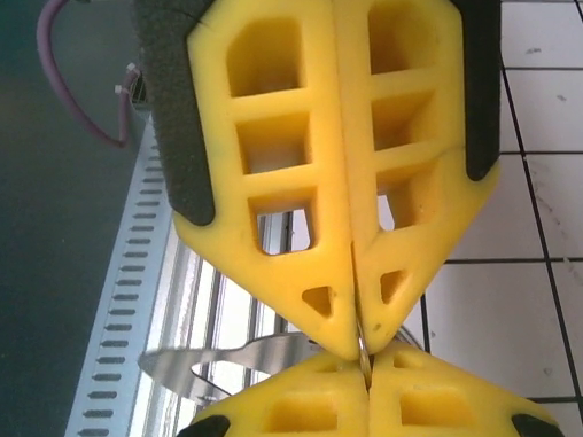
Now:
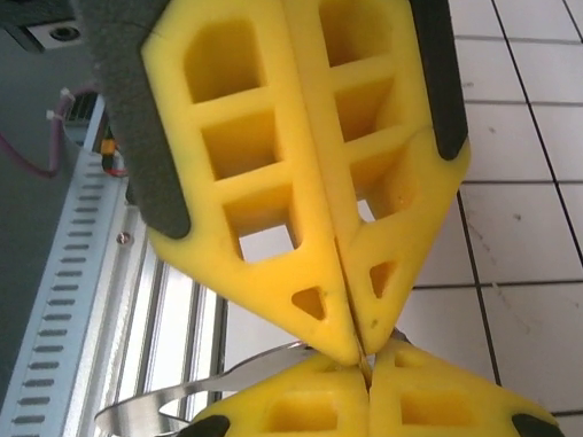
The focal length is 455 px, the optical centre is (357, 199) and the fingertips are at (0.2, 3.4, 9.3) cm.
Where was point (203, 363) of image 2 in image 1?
[268, 316]
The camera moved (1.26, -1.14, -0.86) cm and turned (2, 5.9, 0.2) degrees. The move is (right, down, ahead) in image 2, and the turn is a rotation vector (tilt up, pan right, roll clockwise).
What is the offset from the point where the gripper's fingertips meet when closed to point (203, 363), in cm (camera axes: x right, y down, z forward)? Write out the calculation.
Same point in image 1: (268, 316)
Lens distortion: too large to triangulate
Estimated depth: about 31.6 cm
Right of the camera = (x - centre x) * depth / focal length = (203 - 357) * 31.6 / 455 = -10.7 cm
Down from the camera = (y - centre y) * depth / focal length = (363 - 199) * 31.6 / 455 = 11.4 cm
Offset = (right, down, depth) - fingertips = (-10.7, 11.4, 31.6) - (0.2, 3.4, 9.3) = (-10.9, 8.0, 22.3) cm
Between the fingers? no
